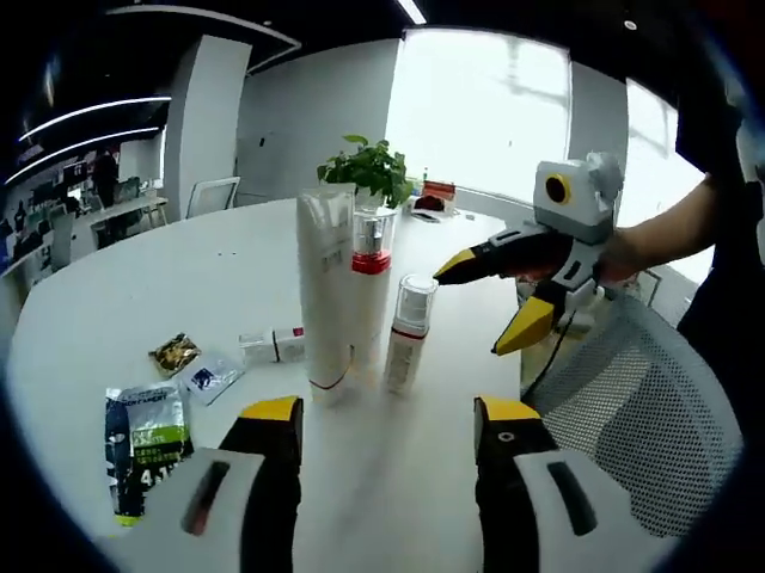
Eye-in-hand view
### What gripper opening do I need for the small bottle located at (415,289), in mm?
About 28mm, judging by the image.

### So how far away from us is the small bottle located at (415,289) in this picture, in mm?
About 187mm.

### how far away is the tall white tube located at (325,208) from the camera in this shot
In mm, please.
It's roughly 141mm from the lens.

